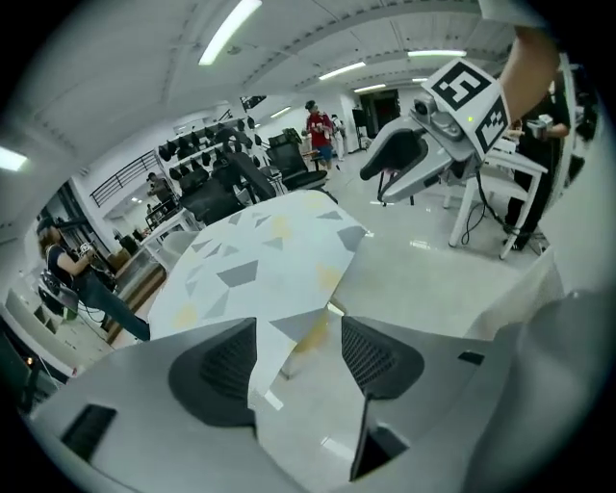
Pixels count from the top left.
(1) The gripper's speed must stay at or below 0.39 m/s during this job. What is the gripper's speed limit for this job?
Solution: The gripper's speed limit is 0.39 m/s.
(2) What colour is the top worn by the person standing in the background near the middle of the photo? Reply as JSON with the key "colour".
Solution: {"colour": "red"}
(3) Given pixel (246, 360) and the tablecloth at (259, 260), return the one closer to the camera. Use a full sentence.
Solution: Of pixel (246, 360) and the tablecloth at (259, 260), the shallower in depth is pixel (246, 360).
(4) Does pixel (371, 313) lie farther from the camera than pixel (211, 321)? (Y/N)
Solution: Y
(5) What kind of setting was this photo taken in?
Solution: It was taken indoors, in a large white room with a shiny floor and long ceiling lights.
(6) Who's farther from the camera here, pixel (182, 317) or pixel (212, 145)? Use a full sentence.
Solution: Out of pixel (182, 317) and pixel (212, 145), the one further from the camera is pixel (212, 145).
(7) Estimate depth: pixel (205, 146). Tell me briefly.
Solution: Pixel (205, 146) lies at roughly 1.875m from the camera.
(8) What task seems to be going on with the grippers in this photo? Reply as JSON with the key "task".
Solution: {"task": "handling a patterned cloth or sheet"}
